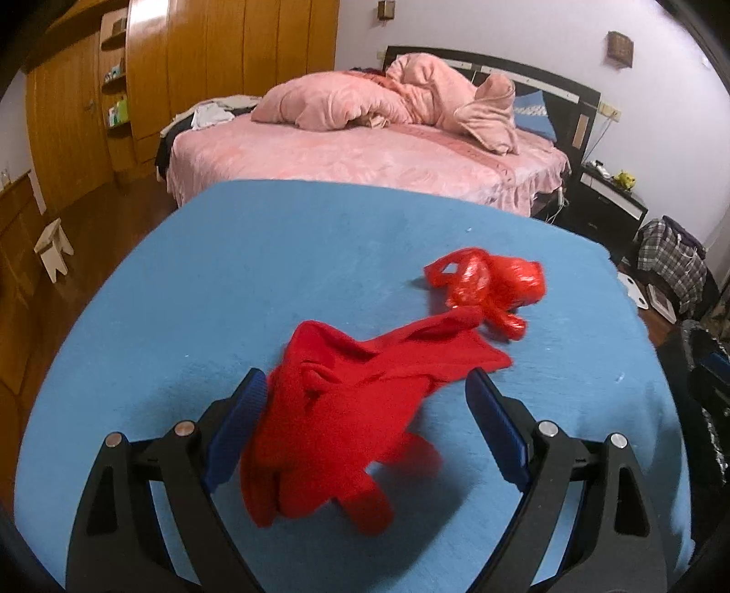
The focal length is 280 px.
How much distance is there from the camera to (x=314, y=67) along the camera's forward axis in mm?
2360

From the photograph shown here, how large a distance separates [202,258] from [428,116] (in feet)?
3.55

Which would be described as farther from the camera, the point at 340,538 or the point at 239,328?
the point at 239,328

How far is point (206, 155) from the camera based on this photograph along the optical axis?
0.63 metres

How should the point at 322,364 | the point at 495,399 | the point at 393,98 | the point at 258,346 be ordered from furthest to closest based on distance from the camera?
the point at 393,98 > the point at 258,346 > the point at 322,364 > the point at 495,399

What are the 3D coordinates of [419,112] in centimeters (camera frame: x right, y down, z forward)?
(21.0, -75.8, 93.8)

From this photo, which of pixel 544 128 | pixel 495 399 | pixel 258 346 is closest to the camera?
pixel 495 399

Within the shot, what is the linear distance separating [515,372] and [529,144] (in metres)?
1.58

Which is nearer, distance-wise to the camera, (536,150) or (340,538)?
(340,538)

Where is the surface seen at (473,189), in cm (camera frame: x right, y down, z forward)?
(24.9, -25.9, 58.9)

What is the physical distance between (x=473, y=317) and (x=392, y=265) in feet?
0.30

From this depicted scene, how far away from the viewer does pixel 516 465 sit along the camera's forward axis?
0.06 m

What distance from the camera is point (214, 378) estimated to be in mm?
144

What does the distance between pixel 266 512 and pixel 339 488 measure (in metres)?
0.04

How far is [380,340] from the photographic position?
16.4 centimetres

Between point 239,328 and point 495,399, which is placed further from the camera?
point 239,328

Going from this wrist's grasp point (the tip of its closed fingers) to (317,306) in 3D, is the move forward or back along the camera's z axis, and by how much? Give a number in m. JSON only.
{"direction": "forward", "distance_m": 0.060}

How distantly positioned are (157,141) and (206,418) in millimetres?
2945

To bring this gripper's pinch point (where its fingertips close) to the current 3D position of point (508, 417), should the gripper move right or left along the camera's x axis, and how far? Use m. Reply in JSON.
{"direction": "right", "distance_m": 0.045}

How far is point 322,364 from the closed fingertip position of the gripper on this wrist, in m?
0.03

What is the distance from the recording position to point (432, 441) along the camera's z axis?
12.9 cm

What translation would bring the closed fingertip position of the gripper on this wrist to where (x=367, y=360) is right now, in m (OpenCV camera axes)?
(0.001, -0.001, 0.024)

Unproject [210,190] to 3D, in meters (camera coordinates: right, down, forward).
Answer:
(-0.221, -0.154, 0.329)

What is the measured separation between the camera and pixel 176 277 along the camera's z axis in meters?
0.20

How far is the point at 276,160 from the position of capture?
1.702 ft

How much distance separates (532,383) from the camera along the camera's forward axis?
15.5 centimetres

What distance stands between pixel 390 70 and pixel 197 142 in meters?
0.94
